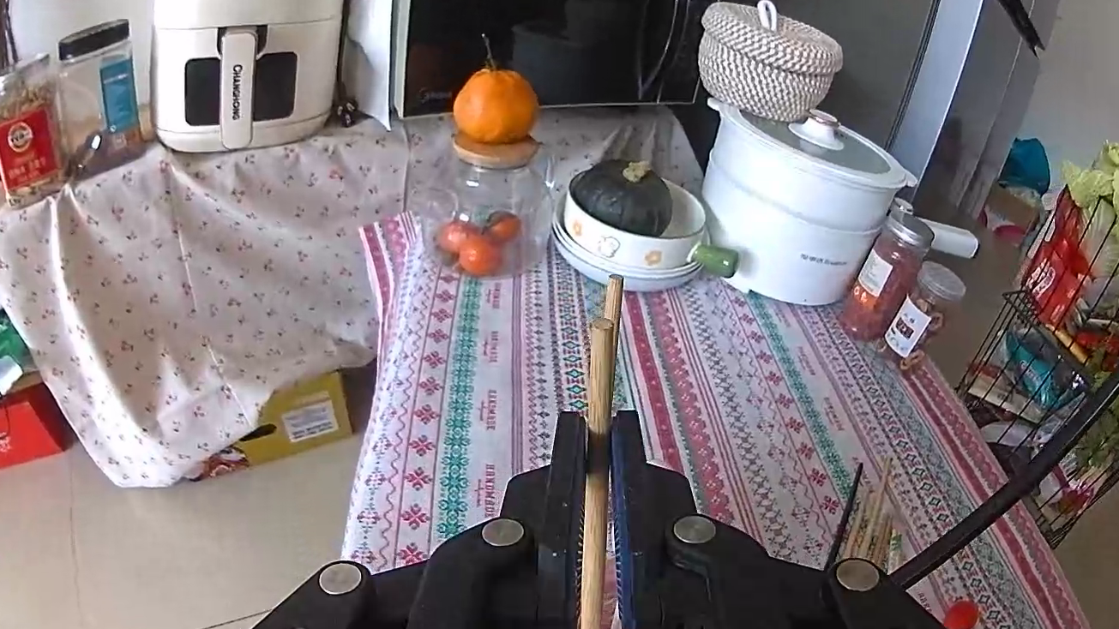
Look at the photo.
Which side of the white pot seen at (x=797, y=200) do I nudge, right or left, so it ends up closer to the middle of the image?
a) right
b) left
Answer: a
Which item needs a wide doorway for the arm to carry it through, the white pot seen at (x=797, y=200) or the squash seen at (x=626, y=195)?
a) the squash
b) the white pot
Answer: b
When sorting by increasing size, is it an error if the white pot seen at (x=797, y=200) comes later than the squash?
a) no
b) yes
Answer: a
